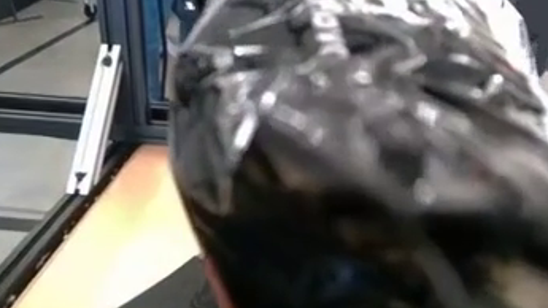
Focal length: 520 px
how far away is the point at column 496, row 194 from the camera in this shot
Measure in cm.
About 4.9 cm
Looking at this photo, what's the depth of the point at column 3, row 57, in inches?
About 115.6 in
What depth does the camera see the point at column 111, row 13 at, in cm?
About 51.3 cm
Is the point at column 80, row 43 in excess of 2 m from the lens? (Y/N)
Y
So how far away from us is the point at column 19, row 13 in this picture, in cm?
About 370.0 cm
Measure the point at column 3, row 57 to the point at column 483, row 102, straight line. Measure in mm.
About 3284 mm
